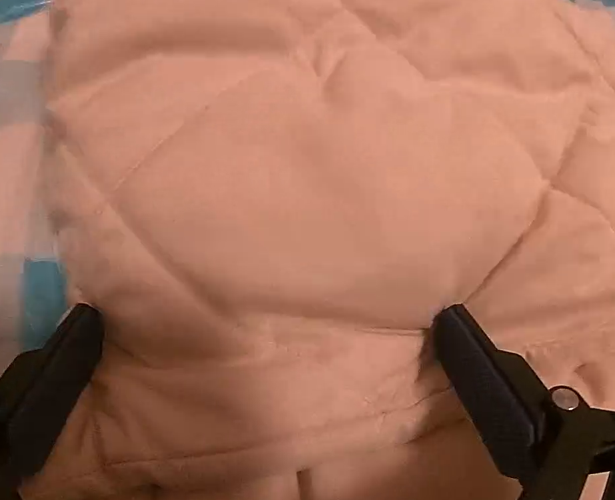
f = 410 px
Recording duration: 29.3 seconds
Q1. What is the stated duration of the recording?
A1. 29.3 seconds

Q2. Pixel column 511, row 329: more than 9.2 centimetres from the lens or not? Yes or no?
A2. yes

Q3. How far does the camera sit from the point at column 302, row 107?
A3. 11.5 centimetres

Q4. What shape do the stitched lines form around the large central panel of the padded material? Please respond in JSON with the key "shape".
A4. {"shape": "diamond"}

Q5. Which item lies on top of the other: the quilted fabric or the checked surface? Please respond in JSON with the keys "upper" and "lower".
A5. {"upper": "quilted fabric", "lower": "checked surface"}

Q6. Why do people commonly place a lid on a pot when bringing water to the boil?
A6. A lid traps heat, so the water boils sooner.

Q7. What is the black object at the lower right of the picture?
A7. A gripper finger

